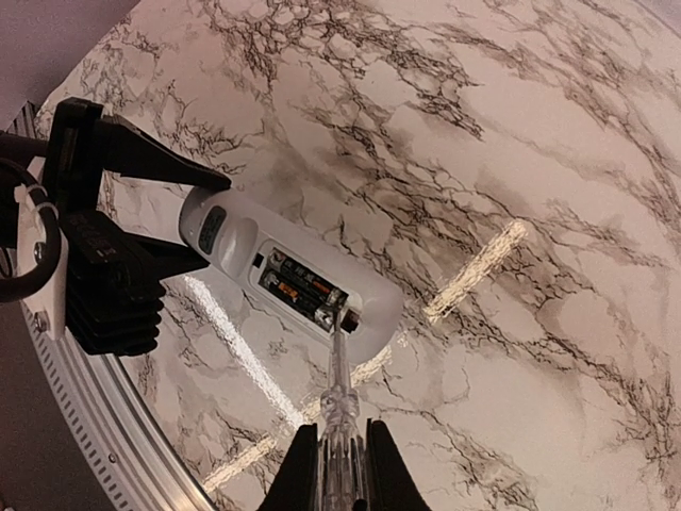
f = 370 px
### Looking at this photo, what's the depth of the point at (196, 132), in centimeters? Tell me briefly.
The point at (196, 132) is at a depth of 34.2 centimeters.

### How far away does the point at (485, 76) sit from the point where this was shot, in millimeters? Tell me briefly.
In camera coordinates, the point at (485, 76) has a depth of 284 millimeters.

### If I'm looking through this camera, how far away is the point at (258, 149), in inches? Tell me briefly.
The distance from the camera to the point at (258, 149) is 12.6 inches.

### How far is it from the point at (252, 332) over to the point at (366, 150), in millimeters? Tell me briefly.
The Euclidean distance from the point at (252, 332) to the point at (366, 150) measures 175 millimeters.

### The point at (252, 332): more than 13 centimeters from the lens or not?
Yes.

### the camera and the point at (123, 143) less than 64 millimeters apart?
No.

